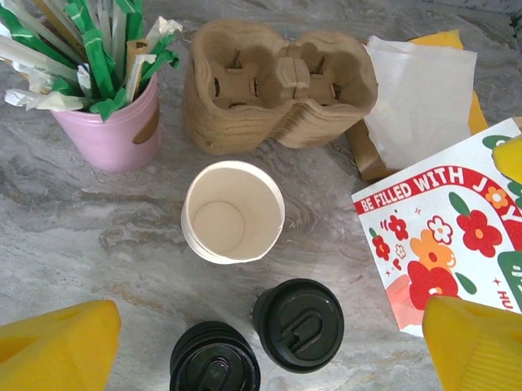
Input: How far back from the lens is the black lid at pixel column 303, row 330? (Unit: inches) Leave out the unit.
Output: 11.9
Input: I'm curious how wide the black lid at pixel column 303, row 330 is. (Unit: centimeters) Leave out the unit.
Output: 8.0
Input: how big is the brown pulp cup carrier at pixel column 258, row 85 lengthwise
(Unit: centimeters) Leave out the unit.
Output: 22.0
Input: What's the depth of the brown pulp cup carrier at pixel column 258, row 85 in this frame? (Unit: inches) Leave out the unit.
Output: 14.4
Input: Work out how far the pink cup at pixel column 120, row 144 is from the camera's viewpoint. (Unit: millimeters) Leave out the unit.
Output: 331
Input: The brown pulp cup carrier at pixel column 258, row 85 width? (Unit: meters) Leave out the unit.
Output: 0.132
